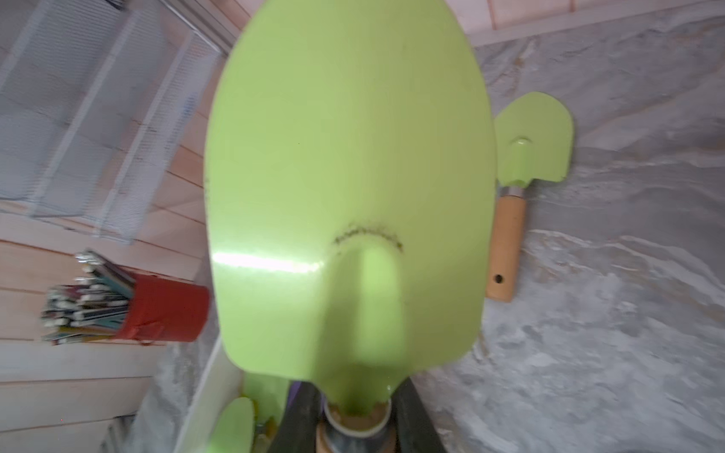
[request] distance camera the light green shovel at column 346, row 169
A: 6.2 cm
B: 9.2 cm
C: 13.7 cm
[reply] A: 6.2 cm
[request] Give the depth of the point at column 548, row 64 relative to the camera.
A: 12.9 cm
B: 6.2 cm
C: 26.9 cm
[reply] C: 26.9 cm
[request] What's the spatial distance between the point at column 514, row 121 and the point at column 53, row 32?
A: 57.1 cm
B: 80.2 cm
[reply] A: 57.1 cm
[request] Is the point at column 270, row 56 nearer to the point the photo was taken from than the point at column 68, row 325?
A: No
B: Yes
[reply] B: Yes
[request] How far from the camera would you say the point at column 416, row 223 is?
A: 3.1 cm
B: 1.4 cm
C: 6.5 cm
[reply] C: 6.5 cm
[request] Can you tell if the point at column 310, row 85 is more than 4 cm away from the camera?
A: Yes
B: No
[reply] A: Yes
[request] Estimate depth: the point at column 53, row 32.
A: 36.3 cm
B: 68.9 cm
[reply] A: 36.3 cm
